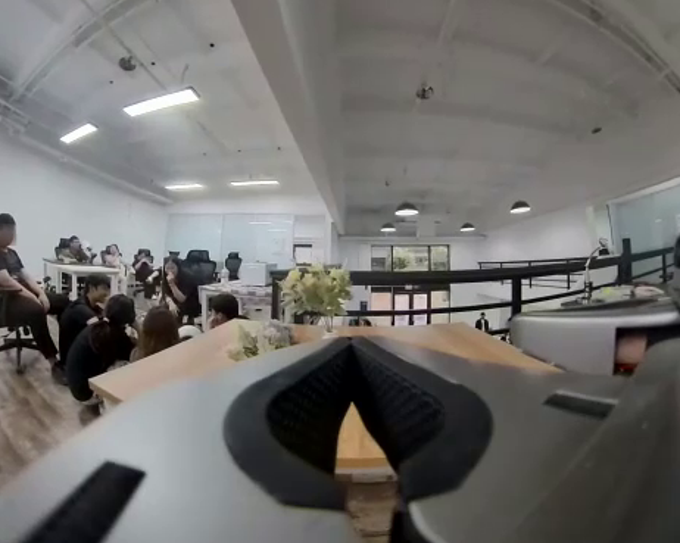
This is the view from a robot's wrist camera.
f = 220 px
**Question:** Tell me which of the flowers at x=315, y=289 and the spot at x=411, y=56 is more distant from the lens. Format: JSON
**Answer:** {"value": "spot at x=411, y=56"}

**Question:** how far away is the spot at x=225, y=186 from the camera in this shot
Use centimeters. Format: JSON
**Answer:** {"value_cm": 558}

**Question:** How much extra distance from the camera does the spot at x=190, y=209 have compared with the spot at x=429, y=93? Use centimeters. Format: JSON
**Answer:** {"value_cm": 379}

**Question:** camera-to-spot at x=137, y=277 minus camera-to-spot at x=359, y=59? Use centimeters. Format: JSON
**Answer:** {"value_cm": 242}

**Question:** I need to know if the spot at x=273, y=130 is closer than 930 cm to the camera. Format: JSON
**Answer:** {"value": true}

